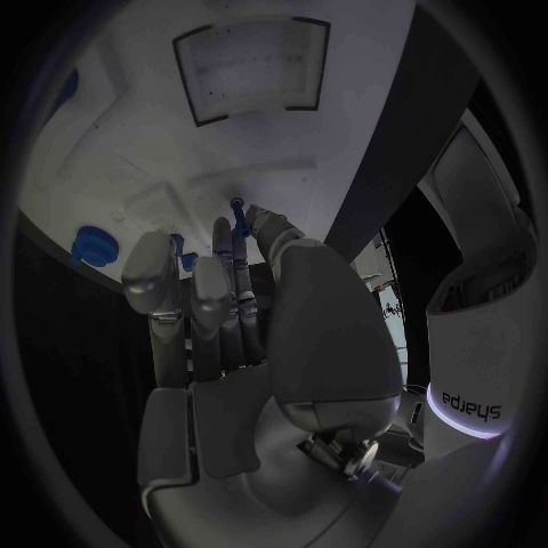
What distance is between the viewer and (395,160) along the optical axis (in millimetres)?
113

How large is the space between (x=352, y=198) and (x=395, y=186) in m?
0.067

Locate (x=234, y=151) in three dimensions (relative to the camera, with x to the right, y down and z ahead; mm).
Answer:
(-26, -71, 97)

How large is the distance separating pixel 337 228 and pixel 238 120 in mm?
182

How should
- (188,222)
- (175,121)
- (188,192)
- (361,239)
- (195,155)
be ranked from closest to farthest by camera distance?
(175,121)
(195,155)
(188,192)
(188,222)
(361,239)

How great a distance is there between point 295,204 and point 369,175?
8.6cm

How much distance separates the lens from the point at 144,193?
9.9 centimetres

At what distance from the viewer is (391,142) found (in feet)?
0.313

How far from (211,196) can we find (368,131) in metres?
0.139

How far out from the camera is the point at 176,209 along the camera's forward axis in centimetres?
12.3

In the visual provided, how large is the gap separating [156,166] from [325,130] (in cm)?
12.8

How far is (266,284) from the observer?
37.9cm

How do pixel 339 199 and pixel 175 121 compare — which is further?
pixel 339 199

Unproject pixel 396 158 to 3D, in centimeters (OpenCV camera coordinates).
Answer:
(13.1, -9.6, 11.0)

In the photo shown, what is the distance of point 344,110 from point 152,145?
0.134m

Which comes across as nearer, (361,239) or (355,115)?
(355,115)

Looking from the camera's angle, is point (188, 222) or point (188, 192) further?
point (188, 222)

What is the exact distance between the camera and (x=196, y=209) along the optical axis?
12.8cm

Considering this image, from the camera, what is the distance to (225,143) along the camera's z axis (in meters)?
0.091

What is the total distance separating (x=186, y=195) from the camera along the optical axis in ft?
0.384

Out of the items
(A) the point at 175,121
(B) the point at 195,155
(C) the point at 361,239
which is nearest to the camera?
(A) the point at 175,121

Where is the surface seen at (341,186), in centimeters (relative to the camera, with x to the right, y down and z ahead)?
(7.6, -7.3, 14.2)

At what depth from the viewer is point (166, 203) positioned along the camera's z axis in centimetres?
11.4
